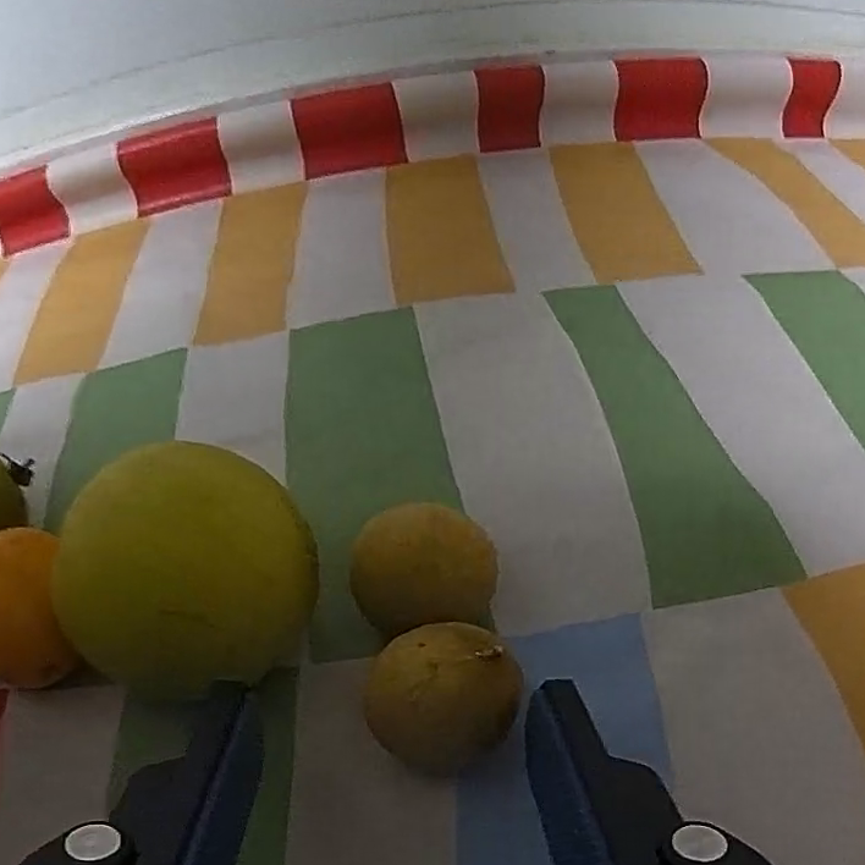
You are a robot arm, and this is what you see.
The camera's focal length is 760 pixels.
1. To push the small orange citrus at <5, 613> aside, should the gripper travel along the left or right part of the frame?
left
2. Suppose the small orange citrus at <5, 613> is dragged straight away from the small dull-yellow round fruit at <446, 684>. Which way does it move in the camera's view, right or left?
left
